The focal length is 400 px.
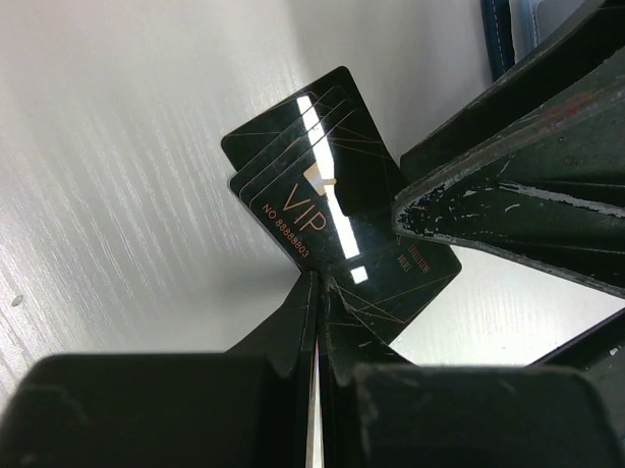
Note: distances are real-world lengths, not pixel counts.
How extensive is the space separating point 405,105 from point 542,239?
7.1cm

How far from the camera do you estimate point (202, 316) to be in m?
0.139

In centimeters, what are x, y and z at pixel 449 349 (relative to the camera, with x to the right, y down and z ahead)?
(6.4, 5.4, 18.5)

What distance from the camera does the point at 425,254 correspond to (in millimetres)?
166

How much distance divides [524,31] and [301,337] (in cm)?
15.1

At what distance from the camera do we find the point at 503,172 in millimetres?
106

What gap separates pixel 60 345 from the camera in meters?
0.124

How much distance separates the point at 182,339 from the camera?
13.8 centimetres

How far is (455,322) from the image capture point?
18.3 cm

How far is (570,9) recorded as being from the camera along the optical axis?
0.521 ft

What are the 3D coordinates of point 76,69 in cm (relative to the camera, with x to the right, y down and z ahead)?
(-6.7, -4.7, 11.3)

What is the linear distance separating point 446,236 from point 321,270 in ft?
0.159

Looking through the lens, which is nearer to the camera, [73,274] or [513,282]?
[73,274]

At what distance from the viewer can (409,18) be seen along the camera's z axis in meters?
0.146

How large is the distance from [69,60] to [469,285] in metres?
0.173

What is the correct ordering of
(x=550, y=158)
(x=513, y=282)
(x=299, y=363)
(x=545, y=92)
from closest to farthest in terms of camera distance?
(x=299, y=363), (x=550, y=158), (x=545, y=92), (x=513, y=282)

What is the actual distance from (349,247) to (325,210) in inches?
0.72

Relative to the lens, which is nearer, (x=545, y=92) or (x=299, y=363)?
(x=299, y=363)

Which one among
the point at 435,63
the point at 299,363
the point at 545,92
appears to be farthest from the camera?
the point at 435,63

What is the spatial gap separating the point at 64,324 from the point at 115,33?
0.090m

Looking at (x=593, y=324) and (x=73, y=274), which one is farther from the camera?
(x=593, y=324)

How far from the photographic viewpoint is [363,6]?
0.456ft

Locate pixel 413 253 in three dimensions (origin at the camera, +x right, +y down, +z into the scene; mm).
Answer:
(42, 8, 164)
